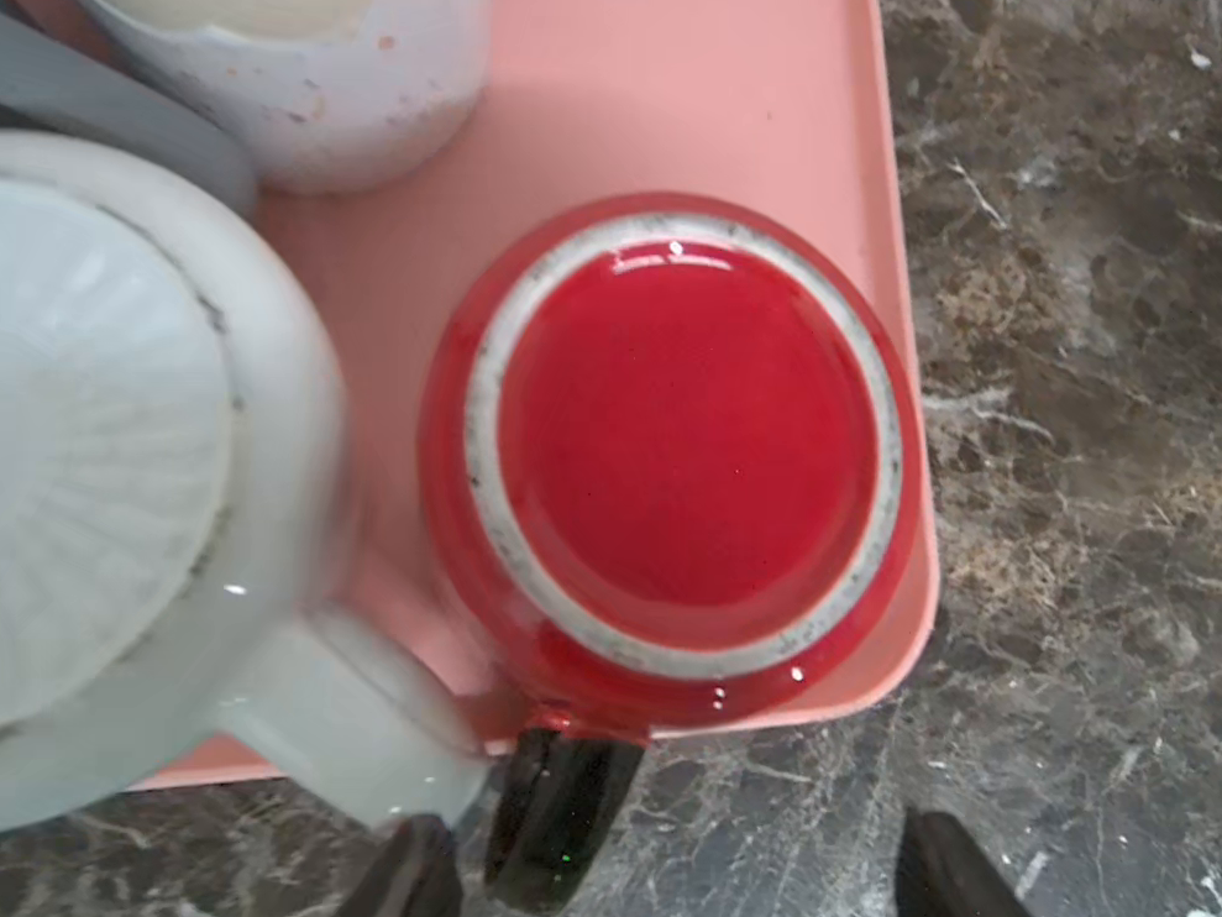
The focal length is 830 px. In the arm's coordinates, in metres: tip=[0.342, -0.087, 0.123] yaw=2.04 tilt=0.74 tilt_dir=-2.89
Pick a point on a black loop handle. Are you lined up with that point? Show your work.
Black loop handle: pixel (568, 775)
Going straight down, the gripper lands at: (619, 796)
Gap right in the picture ~ -0.008 m
Gap up in the picture ~ 0.003 m
Picture right, in the arm's axes = (cos(yaw), sin(yaw)) = (cos(2.04), sin(2.04)) = (-0.452, 0.892)
Picture up, in the arm's axes = (-sin(yaw), cos(yaw)) = (-0.892, -0.452)
Move = gap right * picture right + gap up * picture up = -0.008 * (-0.452, 0.892) + 0.003 * (-0.892, -0.452) = (0.001, -0.008) m
Goal = tip + move = (0.342, -0.087) + (0.001, -0.008) = (0.343, -0.095) m
Distance to move = sqrt(0.001**2 + (-0.008)**2) = 0.008 m
Lined up (within 0.02 m)? 0.008 < 0.02, so yes
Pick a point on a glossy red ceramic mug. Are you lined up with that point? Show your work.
Glossy red ceramic mug: pixel (667, 440)
Going straight down, the gripper lands at: (619, 796)
Gap right in the picture ~ 0.005 m
Gap up in the picture ~ 0.051 m
Picture right, in the arm's axes = (cos(yaw), sin(yaw)) = (cos(2.04), sin(2.04)) = (-0.452, 0.892)
Picture up, in the arm's axes = (-sin(yaw), cos(yaw)) = (-0.892, -0.452)
Move = gap right * picture right + gap up * picture up = 0.005 * (-0.452, 0.892) + 0.051 * (-0.892, -0.452) = (-0.048, -0.019) m
Goal = tip + move = (0.342, -0.087) + (-0.048, -0.019) = (0.294, -0.106) m
Distance to move = sqrt((-0.048)**2 + (-0.019)**2) = 0.052 m
Lined up (within 0.02 m)? 0.052 >= 0.02, so no
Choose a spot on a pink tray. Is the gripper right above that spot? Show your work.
Pink tray: pixel (683, 38)
Going straight down, the gripper lands at: (619, 796)
Gap right in the picture ~ 0.025 m
Gap up in the picture ~ 0.180 m
Picture right, in the arm's axes = (cos(yaw), sin(yaw)) = (cos(2.04), sin(2.04)) = (-0.452, 0.892)
Picture up, in the arm's axes = (-sin(yaw), cos(yaw)) = (-0.892, -0.452)
Move = gap right * picture right + gap up * picture up = 0.025 * (-0.452, 0.892) + 0.180 * (-0.892, -0.452) = (-0.172, -0.059) m
Goal = tip + move = (0.342, -0.087) + (-0.172, -0.059) = (0.170, -0.146) m
Distance to move = sqrt((-0.172)**2 + (-0.059)**2) = 0.182 m
Lined up (within 0.02 m)? 0.182 >= 0.02, so no
